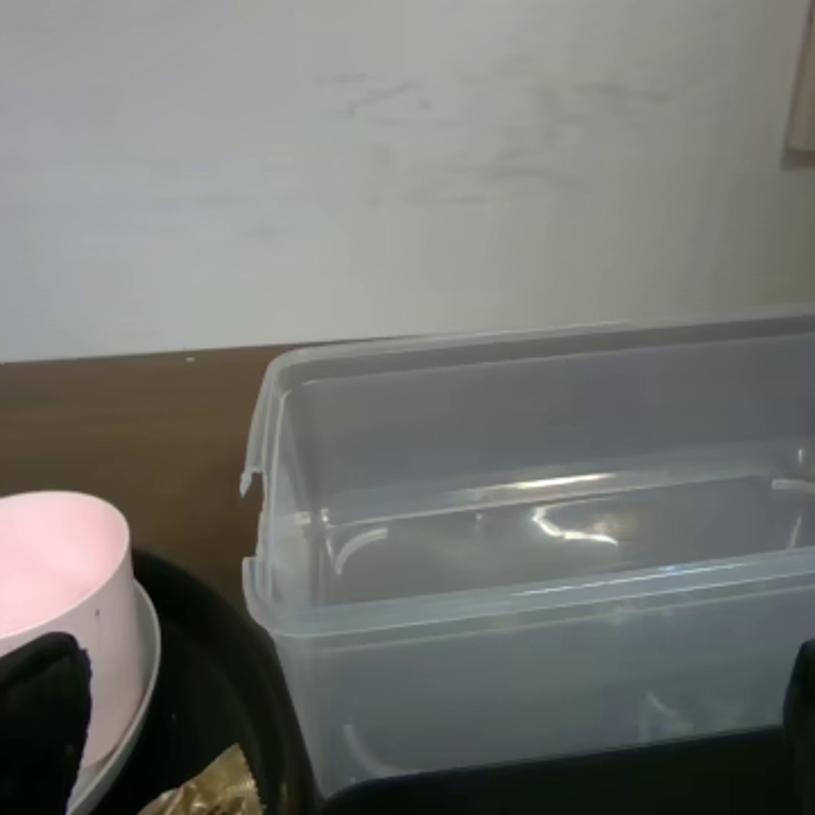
Prompt: Before approaching the black tray seen at (x=220, y=698), how far must I move horizontally and vertically to be lined up? Give it in cm. Just the number. Positive means right and down.
Response: (-8.7, +16.0)

Prompt: For alignment with the pink cup, what lateral step should the arm take? Give it in cm. Just the number. Count right as positive.
Response: -15.7

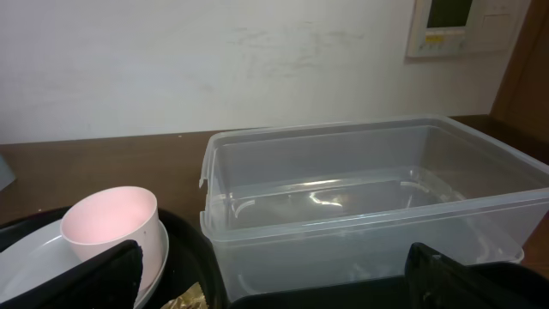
Prompt: Before approaching the black tray seen at (x=191, y=264), how far must I move horizontally and vertically to be lined up? Give it in cm. Just the number. Use signs: + is right and down.
Response: (-8.7, +16.0)

Prompt: For alignment with the pink cup, what lateral step should the arm take? Give it in cm. Just the number. Positive means right.
Response: -15.7

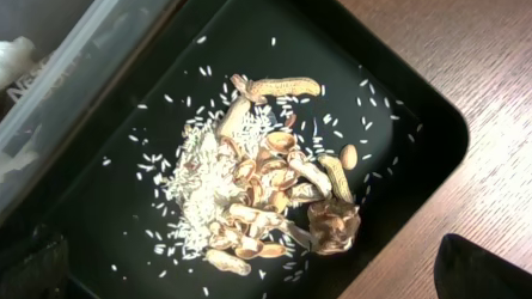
Prompt: Before approaching the black tray seen at (x=258, y=1), how far must I move horizontally and vertically to be lined up? Give it in cm. Just the number. Positive means right and down.
Response: (+0.6, -2.7)

